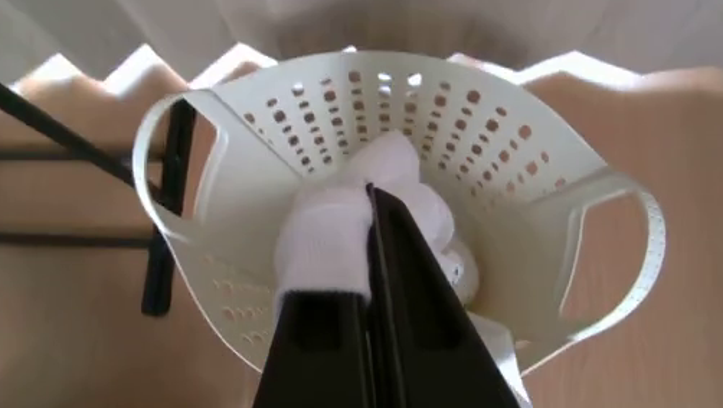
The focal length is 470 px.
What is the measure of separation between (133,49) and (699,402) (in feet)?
3.624

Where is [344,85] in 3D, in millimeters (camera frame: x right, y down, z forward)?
(-22, -146, 589)

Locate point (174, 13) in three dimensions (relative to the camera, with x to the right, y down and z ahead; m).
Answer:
(-0.294, -0.300, 0.727)

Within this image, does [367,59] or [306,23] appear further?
[306,23]

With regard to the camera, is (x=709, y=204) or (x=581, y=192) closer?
(x=581, y=192)

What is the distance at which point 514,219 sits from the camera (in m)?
0.612

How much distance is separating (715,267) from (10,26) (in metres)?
1.242

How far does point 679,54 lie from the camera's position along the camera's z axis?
2.628 feet

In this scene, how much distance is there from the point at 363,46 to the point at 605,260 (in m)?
0.528

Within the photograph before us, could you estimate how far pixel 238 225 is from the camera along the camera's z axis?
59.9 centimetres

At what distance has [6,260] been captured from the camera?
0.823 meters

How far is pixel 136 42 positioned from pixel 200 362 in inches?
23.67

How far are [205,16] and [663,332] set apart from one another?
0.875 metres

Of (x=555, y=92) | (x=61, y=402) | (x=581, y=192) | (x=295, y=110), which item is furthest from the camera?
(x=555, y=92)

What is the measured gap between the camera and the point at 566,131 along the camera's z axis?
1.628 feet

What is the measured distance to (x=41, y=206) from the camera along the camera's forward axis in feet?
2.790

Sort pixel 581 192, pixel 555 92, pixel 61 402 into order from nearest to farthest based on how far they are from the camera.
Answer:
pixel 581 192 → pixel 61 402 → pixel 555 92

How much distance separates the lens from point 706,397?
70.8 cm

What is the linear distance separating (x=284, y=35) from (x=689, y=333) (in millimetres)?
778

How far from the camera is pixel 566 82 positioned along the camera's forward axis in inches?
34.74

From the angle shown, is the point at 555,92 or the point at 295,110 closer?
the point at 295,110

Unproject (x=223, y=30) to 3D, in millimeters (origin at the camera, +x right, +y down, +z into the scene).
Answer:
(-241, -302, 814)

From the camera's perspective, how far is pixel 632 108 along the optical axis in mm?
864
